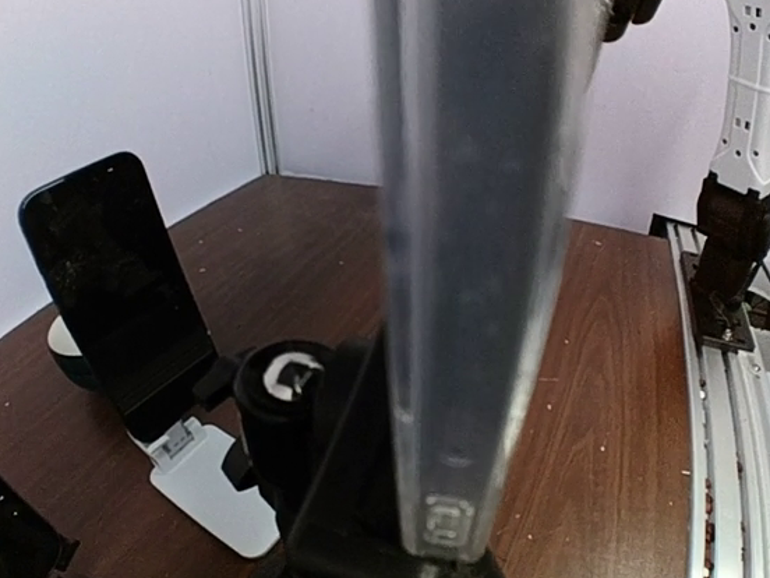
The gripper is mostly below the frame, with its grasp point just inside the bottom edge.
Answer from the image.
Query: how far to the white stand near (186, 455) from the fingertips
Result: 26.3 cm
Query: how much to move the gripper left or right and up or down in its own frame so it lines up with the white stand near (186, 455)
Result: left 14.5 cm, down 13.6 cm
